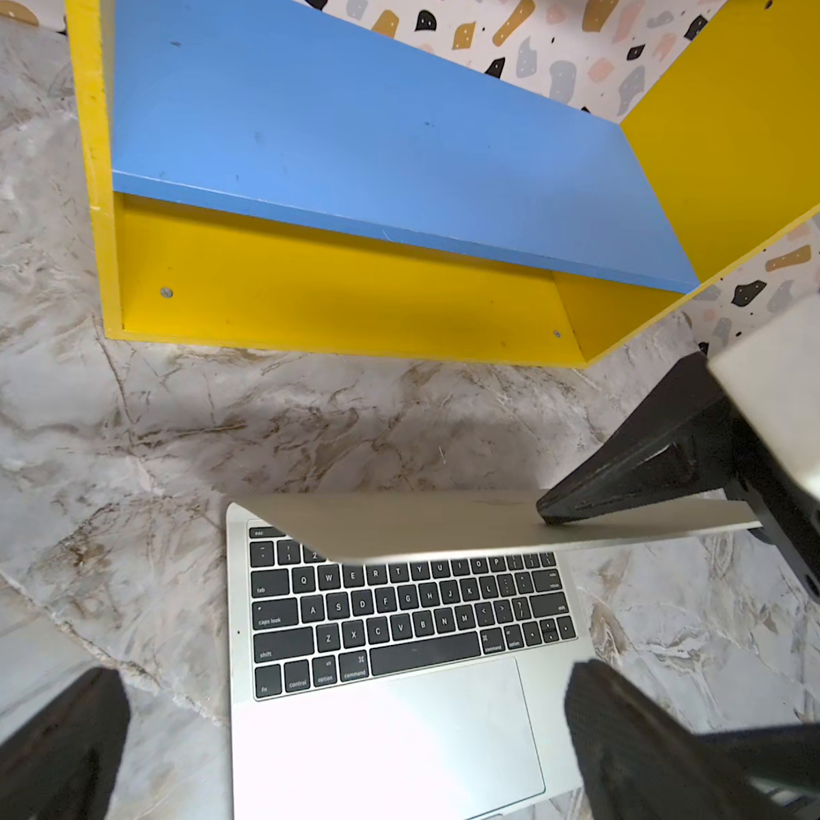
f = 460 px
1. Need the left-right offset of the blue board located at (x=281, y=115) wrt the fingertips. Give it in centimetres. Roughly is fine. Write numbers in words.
Four centimetres to the left.
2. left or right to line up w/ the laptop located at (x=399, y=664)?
Right.
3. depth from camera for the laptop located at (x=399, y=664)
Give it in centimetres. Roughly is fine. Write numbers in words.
Thirty-three centimetres.
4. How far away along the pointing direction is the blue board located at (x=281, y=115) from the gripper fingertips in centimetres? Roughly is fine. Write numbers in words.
Twenty-eight centimetres.
